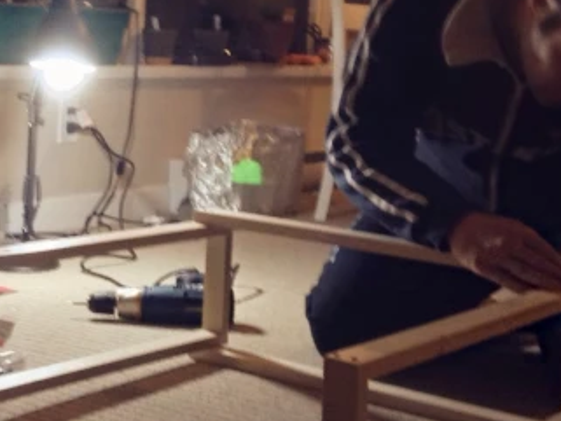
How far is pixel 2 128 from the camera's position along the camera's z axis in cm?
271

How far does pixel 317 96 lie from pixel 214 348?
2.09 m

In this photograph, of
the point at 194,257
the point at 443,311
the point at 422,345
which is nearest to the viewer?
the point at 422,345

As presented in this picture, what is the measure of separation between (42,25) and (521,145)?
46.8 inches

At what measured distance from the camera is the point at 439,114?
66.5 inches

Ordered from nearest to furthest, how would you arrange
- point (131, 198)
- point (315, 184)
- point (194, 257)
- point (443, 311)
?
point (443, 311) < point (194, 257) < point (131, 198) < point (315, 184)

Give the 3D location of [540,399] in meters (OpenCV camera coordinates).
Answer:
(0.35, 0.26, 1.71)

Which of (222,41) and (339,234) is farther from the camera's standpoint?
(222,41)

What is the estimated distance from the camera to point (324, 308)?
5.81 feet

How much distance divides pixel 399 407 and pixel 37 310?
28.2 inches

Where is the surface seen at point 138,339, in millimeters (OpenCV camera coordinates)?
(-219, 200, 1875)

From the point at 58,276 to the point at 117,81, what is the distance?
82 cm

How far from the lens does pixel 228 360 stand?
1.76 meters

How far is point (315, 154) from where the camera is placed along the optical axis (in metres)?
3.68

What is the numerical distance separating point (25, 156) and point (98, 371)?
127 cm

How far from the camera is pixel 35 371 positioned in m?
1.55

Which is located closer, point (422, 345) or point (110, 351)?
point (422, 345)

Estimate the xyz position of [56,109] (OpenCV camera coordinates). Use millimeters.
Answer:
(-526, -238, 2812)

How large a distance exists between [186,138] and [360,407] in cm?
237

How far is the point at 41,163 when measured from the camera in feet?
9.22

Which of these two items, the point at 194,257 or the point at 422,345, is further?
the point at 194,257

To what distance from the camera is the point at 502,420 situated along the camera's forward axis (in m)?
1.52

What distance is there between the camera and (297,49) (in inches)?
153
